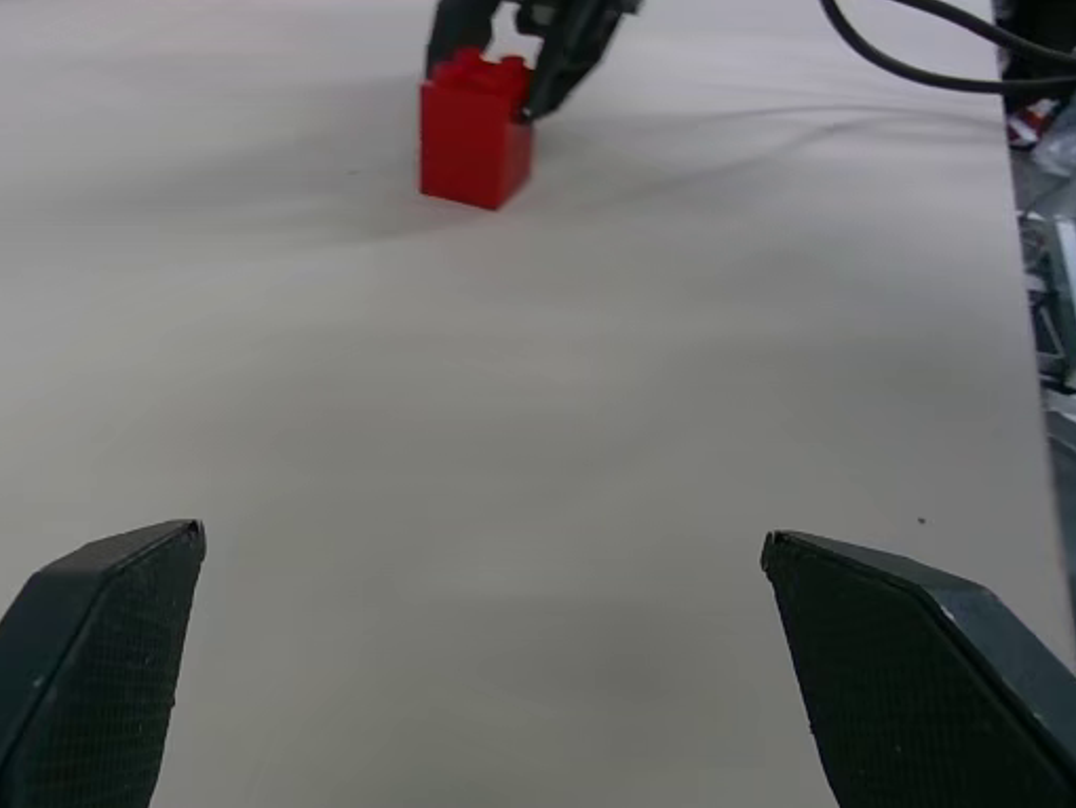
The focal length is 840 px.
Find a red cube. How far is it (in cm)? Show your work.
Position in the image: (475, 136)
Endpoints: (473, 205), (478, 51)
Apparent span = sqrt((478 - 473)^2 + (205 - 51)^2) = 154 px
Physical span: about 5.0 cm
Distance = focal length * physical span / apparent span = 840 * 5.0 / 154 = 27.3 cm
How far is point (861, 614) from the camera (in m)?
0.082
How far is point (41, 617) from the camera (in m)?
0.071
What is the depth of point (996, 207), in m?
0.301
